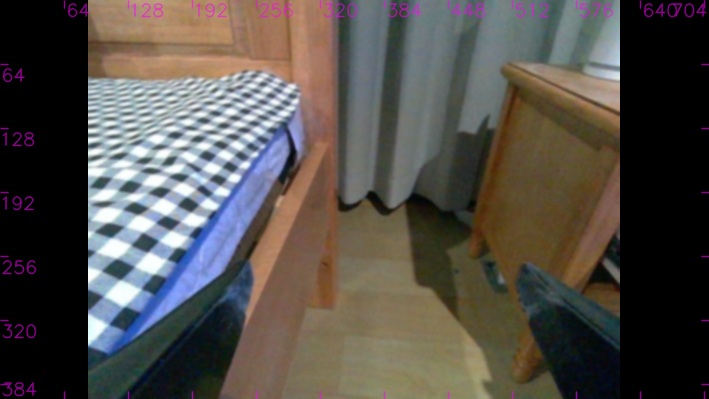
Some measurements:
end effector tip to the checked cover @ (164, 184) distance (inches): 7
